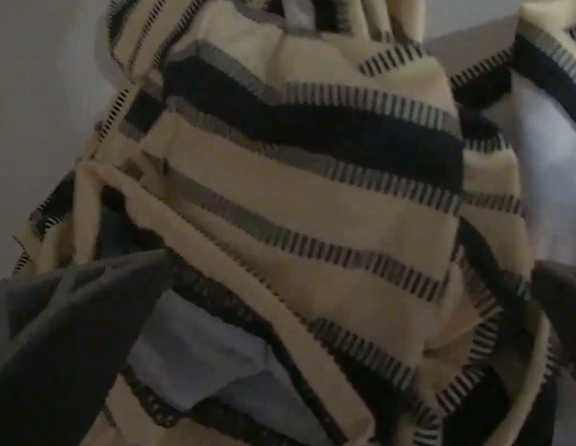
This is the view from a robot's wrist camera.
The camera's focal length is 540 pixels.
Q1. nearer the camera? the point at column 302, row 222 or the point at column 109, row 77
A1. The point at column 302, row 222.

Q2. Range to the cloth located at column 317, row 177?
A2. ~12.3 cm.

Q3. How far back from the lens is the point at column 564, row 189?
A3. ~13.3 cm.

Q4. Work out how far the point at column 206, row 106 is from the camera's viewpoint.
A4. ~14.2 cm.

